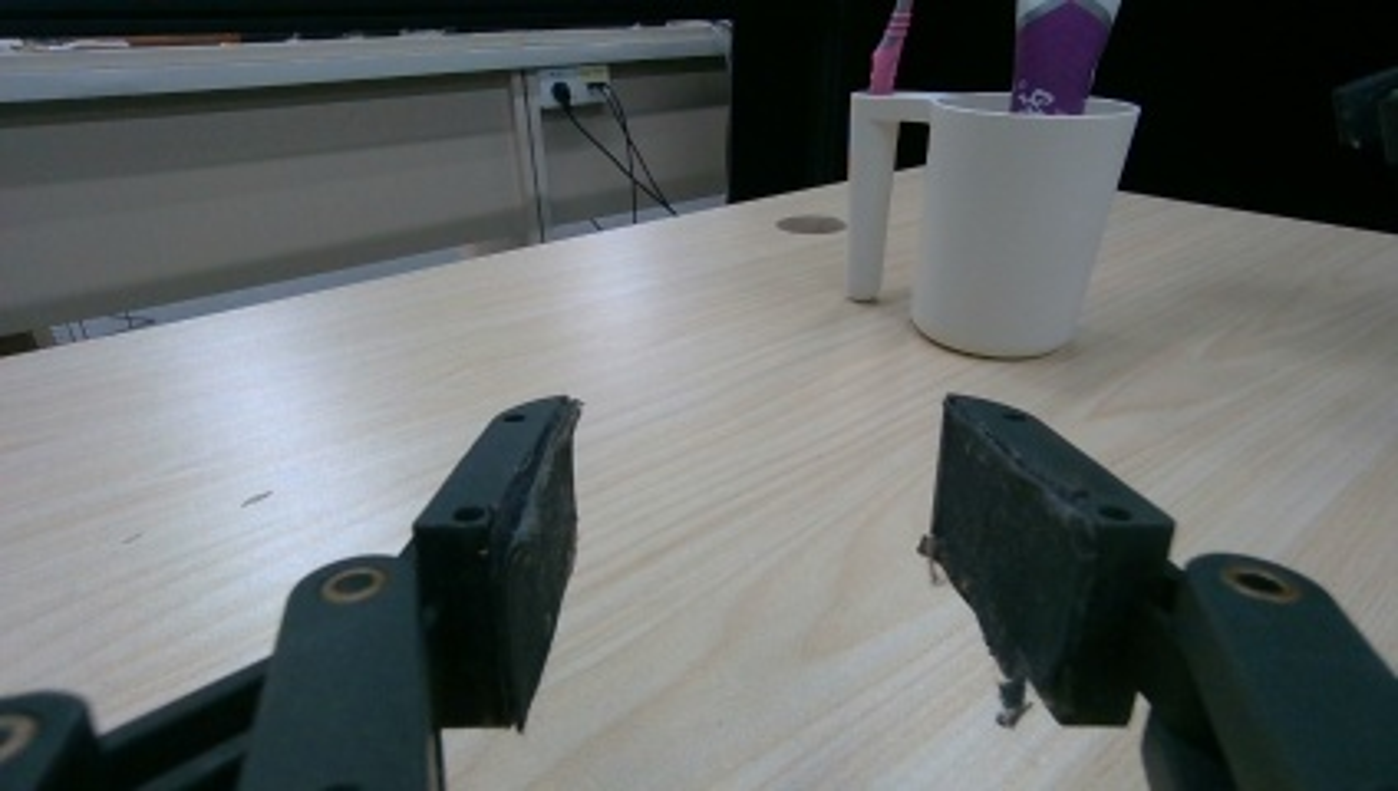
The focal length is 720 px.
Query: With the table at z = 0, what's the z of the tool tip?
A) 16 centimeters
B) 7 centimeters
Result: B)
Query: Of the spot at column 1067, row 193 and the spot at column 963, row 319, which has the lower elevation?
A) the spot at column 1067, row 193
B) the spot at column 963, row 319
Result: B)
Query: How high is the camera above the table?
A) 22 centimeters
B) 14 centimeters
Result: B)
